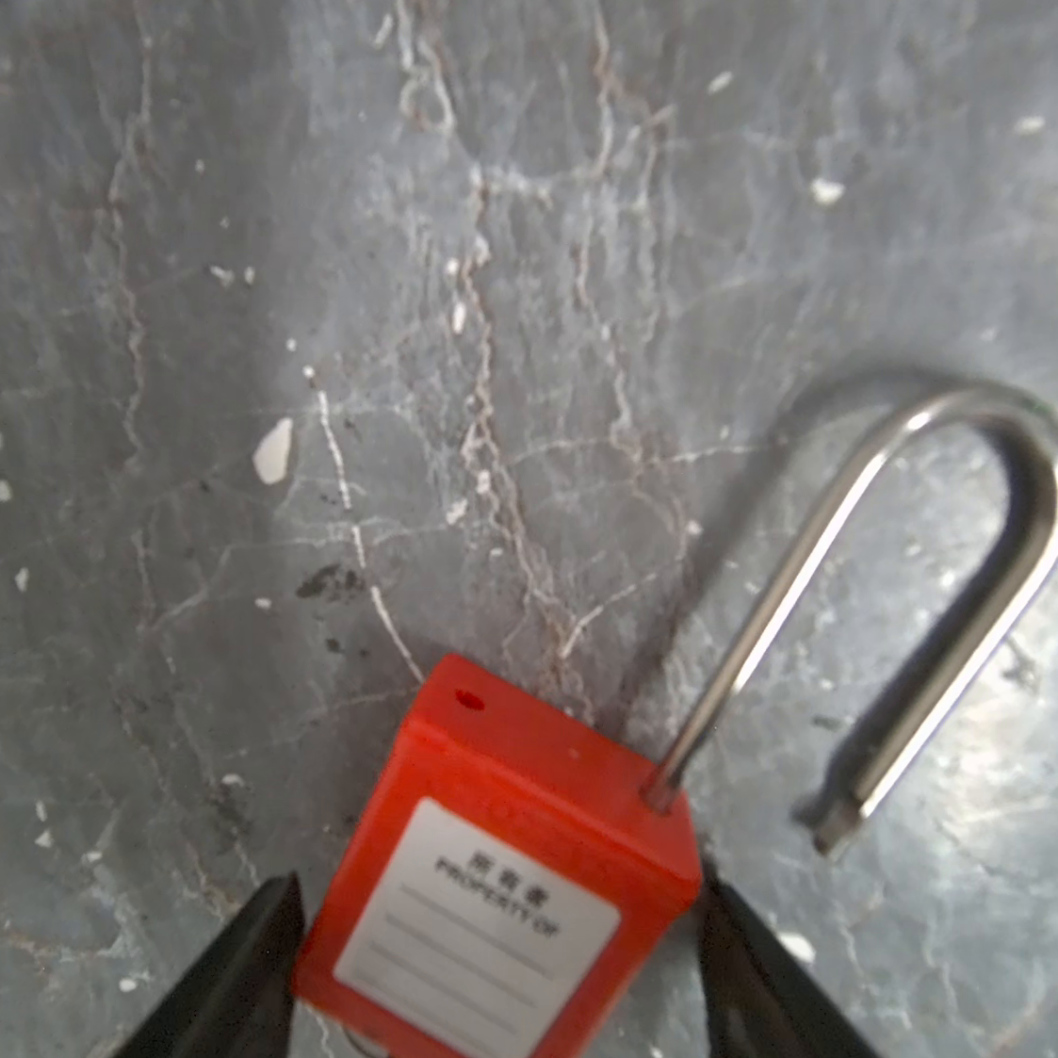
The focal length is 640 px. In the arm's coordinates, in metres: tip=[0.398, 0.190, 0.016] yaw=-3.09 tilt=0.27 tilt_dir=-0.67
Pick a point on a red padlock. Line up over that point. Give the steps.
Red padlock: at (515, 881)
Where the gripper would land: (491, 913)
Gap right in the image ~ 0.006 m
Gap up in the image ~ 0.017 m
Image right, in the arm's axes = (cos(yaw), sin(yaw)) = (cos(-3.09), sin(-3.09)) = (-0.999, -0.052)
Image up, in the arm's axes = (-sin(yaw), cos(yaw)) = (0.052, -0.999)
Move = gap right * image right + gap up * image up = 0.006 * (-0.999, -0.052) + 0.017 * (0.052, -0.999) = (-0.005, -0.017) m
Goal = tip + move = (0.398, 0.190) + (-0.005, -0.017) = (0.393, 0.173) m
Distance to move = sqrt((-0.005)**2 + (-0.017)**2) = 0.018 m
Lined up before moving (within 0.02 m)? 0.018 < 0.02, so yes
